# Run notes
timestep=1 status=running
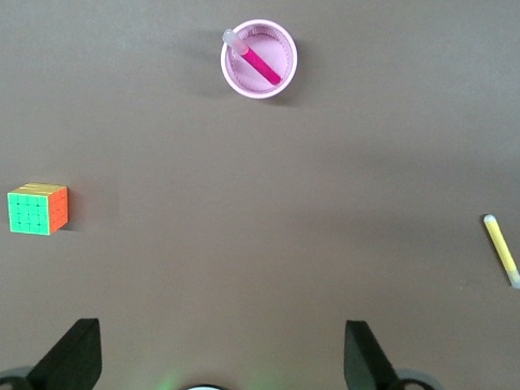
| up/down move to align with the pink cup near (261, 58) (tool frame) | up 7.6 inches |
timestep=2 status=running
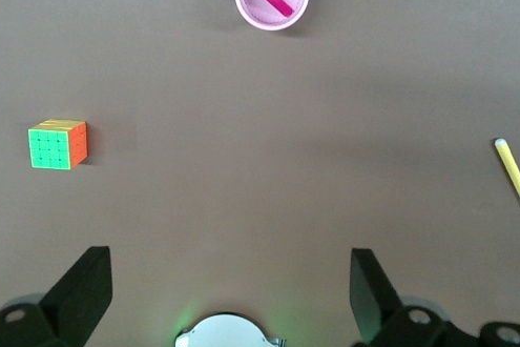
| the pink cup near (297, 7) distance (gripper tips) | 16.7 inches |
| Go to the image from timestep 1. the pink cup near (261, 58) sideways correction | right 1.0 inches |
